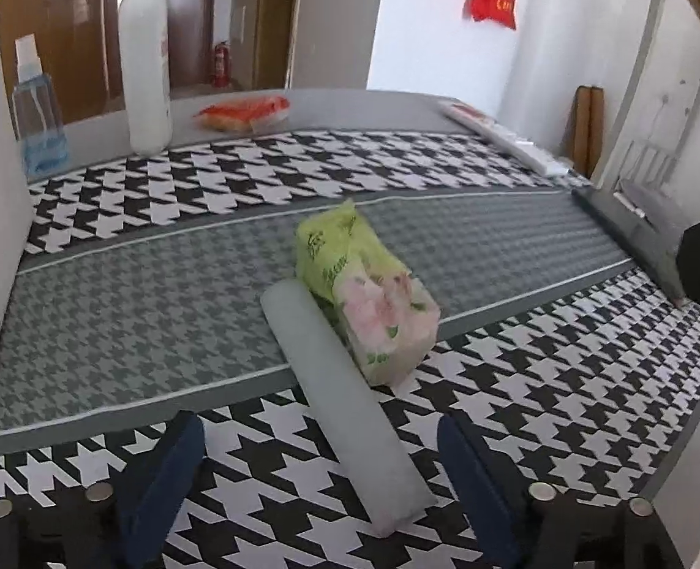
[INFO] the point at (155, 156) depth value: 10.5 inches
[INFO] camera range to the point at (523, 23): 49.3 inches
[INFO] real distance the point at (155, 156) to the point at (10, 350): 7.8 inches
